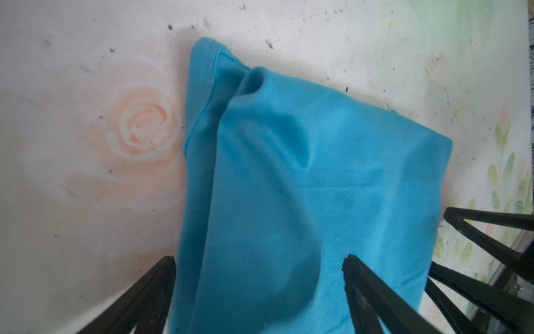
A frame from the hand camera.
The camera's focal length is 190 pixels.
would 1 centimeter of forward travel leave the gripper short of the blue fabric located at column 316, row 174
yes
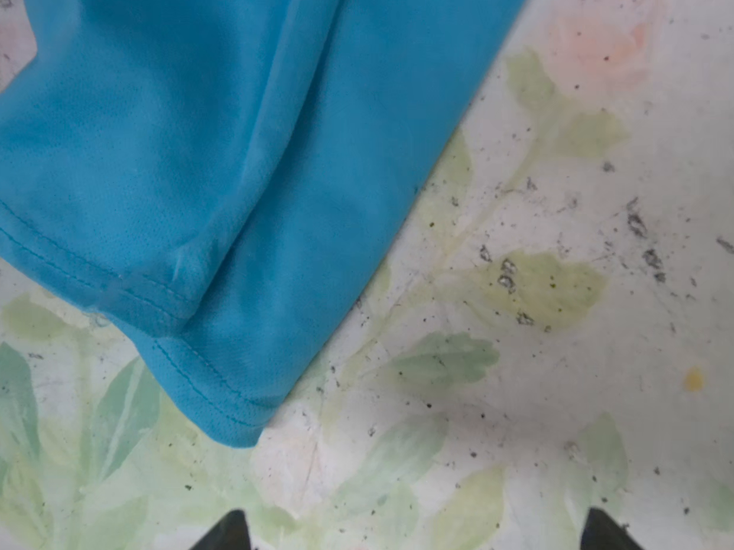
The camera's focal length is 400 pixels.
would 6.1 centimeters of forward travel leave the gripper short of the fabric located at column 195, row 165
yes
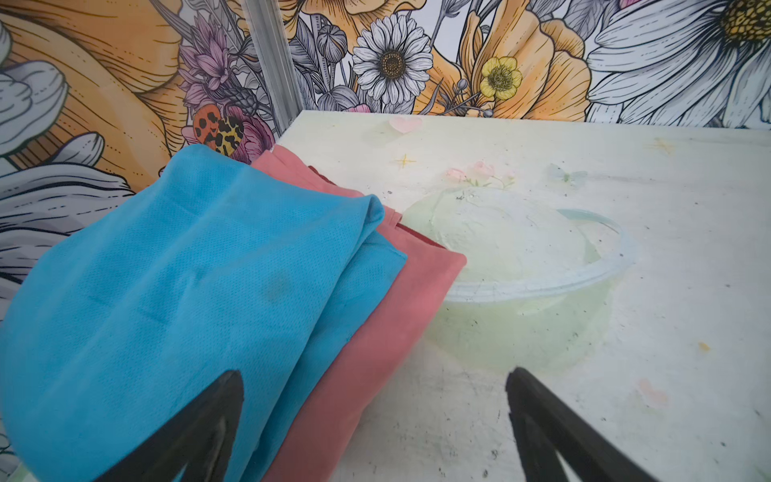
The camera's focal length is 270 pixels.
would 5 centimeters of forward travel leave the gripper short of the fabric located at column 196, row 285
yes
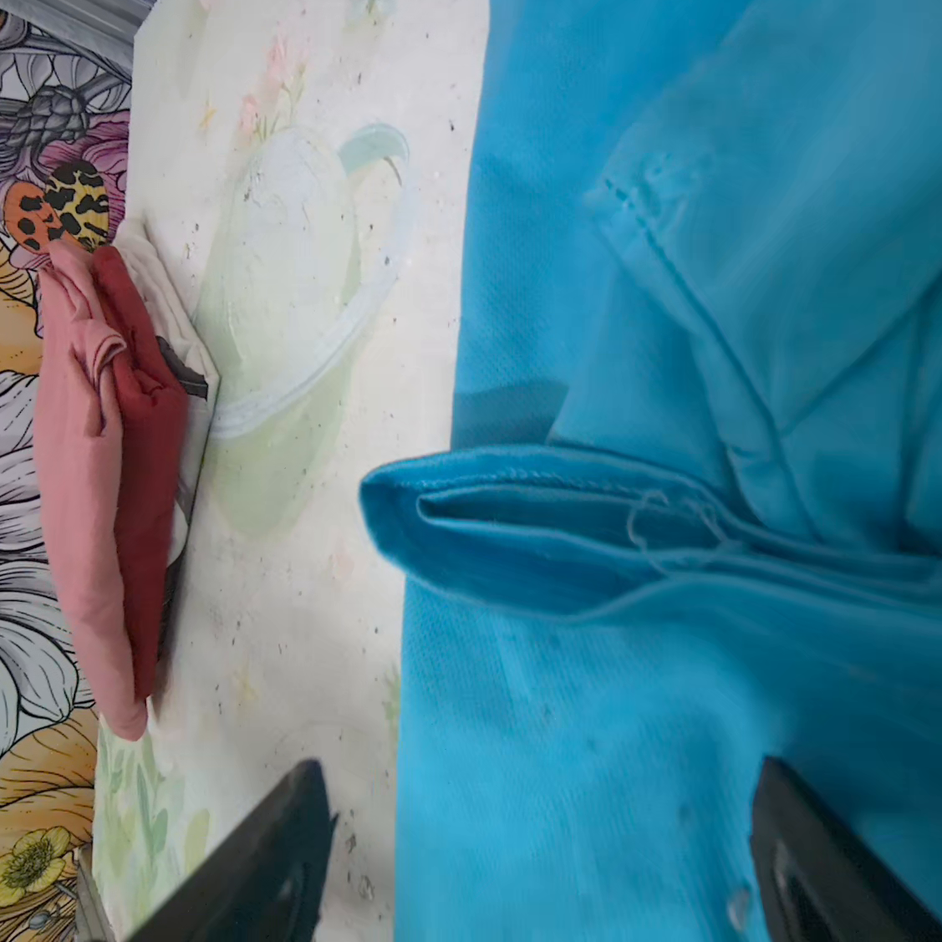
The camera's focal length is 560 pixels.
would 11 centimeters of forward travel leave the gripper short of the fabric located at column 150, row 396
yes
